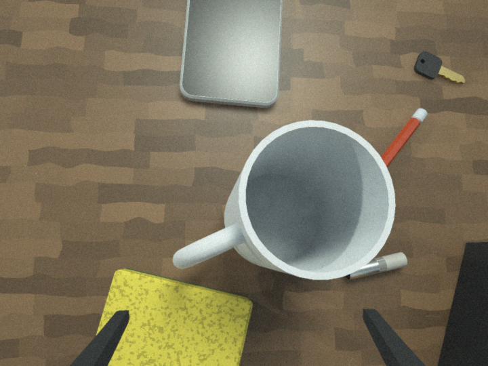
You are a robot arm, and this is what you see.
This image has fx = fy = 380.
**Question:** How far is the fingertip position from the spot at pixel <212, 251>, in millimetres? Just the number.
**Answer:** 46

**Question:** How far do I need to slide sideways to line up with the mug, in millimetres? Just the number. Positive means right.
**Answer:** 44

**Question:** Is the sponge located at <175, 322> within a radius of 73 mm around the gripper fingertips? (Y/N)
**Answer:** N.

**Question:** How far ahead of the fingertips, in the direction they point, is the mug, in millimetres? Just the number.
**Answer:** 147

**Question:** how far in front of the tool tip is the pencil, along the approach
I need it in millimetres. Just the number.
**Answer:** 171

**Question:** In the picture from the camera on the wrist, what's the up/down difference between the phone and the gripper's direction line, in millimetres? Just the number. Positive means down.
**Answer:** -109

**Question:** Right or left: which way to slide the gripper toward the battery?
**Answer:** right

